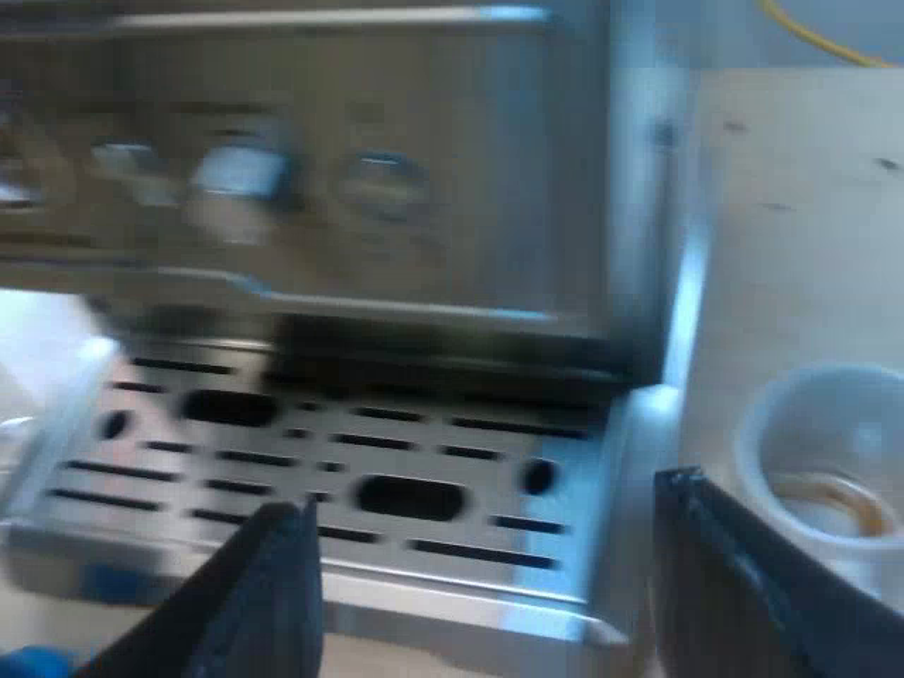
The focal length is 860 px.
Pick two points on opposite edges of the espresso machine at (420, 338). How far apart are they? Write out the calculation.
True size ≈ 32.7 cm
Endpoints: (92, 338), (692, 338)
Size in the image = 692 − 92 = 600 px
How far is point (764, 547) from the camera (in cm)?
9.5
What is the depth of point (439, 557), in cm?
36.9
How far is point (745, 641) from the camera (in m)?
0.091
